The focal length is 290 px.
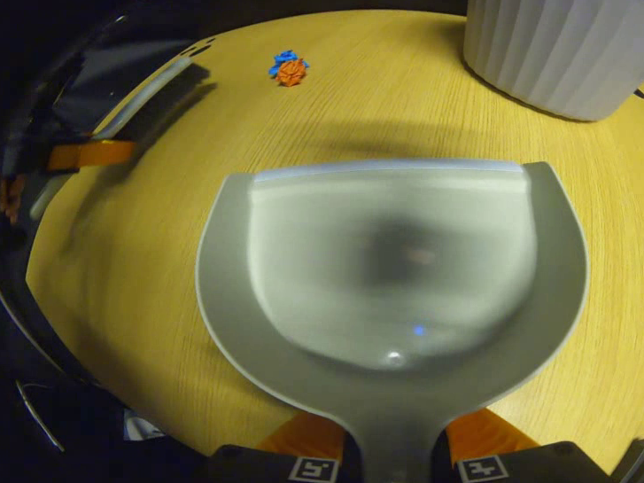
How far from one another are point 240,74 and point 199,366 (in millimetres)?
360

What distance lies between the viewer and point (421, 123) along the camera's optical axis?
0.195 metres

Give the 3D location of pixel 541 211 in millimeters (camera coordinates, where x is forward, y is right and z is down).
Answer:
(118, 116, -22)

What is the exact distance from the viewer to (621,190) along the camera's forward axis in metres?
0.128

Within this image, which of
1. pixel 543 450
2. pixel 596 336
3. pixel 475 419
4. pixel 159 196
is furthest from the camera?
pixel 159 196

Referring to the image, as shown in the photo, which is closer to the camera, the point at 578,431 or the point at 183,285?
the point at 578,431

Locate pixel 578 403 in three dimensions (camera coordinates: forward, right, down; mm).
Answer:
(90, 148, 113)

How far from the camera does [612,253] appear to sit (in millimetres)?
117

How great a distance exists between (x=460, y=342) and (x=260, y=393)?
12.4cm

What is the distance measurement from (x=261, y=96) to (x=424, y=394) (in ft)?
1.031

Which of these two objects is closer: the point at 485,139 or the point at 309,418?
the point at 309,418

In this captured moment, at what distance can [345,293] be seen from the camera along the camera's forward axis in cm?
14.5

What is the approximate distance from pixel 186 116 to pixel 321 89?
171 mm

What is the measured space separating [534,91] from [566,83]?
1.30 inches

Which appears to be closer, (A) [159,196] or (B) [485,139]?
(B) [485,139]

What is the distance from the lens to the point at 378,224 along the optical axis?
5.94 inches

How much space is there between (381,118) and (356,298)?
0.162 metres

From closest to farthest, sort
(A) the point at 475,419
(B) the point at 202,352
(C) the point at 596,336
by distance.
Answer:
(A) the point at 475,419
(C) the point at 596,336
(B) the point at 202,352

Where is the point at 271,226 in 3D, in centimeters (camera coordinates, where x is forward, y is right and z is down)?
(16.7, -3.0, -1.0)

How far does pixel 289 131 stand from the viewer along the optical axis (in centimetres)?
22.3

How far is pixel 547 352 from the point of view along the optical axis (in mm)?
76

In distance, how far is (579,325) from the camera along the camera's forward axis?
0.110 meters

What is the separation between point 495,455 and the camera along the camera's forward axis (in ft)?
0.160
